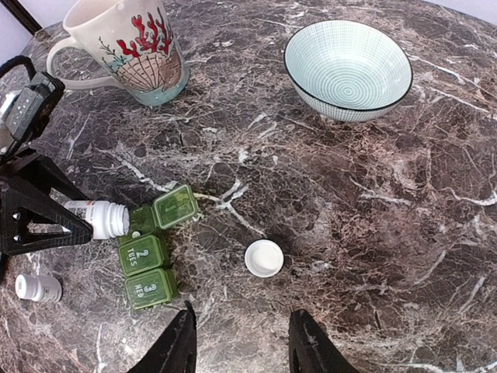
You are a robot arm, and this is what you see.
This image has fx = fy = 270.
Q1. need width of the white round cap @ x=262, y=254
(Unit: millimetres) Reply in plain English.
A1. For the white round cap @ x=262, y=254, the width is 30 mm.

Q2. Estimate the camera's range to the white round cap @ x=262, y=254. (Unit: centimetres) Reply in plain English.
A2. The range from the camera to the white round cap @ x=262, y=254 is 20.4 cm.

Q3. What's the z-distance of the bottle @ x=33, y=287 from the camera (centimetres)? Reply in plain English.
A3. From where the picture was taken, the bottle @ x=33, y=287 is about 20.3 cm away.

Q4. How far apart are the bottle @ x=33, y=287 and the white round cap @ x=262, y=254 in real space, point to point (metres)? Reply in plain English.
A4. Measured point to point, the bottle @ x=33, y=287 and the white round cap @ x=262, y=254 are 0.236 m apart.

